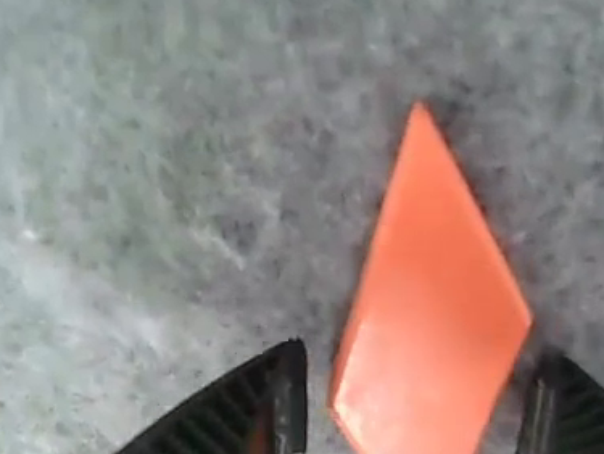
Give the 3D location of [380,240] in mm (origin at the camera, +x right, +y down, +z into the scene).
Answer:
(12, 2, 107)

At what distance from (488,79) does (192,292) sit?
0.057 meters

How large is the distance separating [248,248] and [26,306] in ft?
0.131

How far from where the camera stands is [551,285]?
111 mm

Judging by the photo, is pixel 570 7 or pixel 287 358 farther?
pixel 287 358

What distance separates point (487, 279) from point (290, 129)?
3.6cm

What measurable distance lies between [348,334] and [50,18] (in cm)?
6.3

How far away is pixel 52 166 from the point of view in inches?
4.46

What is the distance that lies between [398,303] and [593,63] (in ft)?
0.142

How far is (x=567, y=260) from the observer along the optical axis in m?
0.109

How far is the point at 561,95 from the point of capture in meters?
0.100

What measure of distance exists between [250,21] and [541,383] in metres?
0.070

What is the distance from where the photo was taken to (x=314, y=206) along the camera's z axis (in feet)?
0.364

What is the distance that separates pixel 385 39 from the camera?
0.327ft

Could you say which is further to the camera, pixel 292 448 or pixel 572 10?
pixel 292 448

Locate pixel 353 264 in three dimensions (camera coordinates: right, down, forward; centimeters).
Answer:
(0.8, 0.6, 11.4)

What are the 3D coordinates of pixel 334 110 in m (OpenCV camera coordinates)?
(0.005, -0.017, 0.104)

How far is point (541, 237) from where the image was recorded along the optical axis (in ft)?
0.356

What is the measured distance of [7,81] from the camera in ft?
0.357

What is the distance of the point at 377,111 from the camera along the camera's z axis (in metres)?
0.104
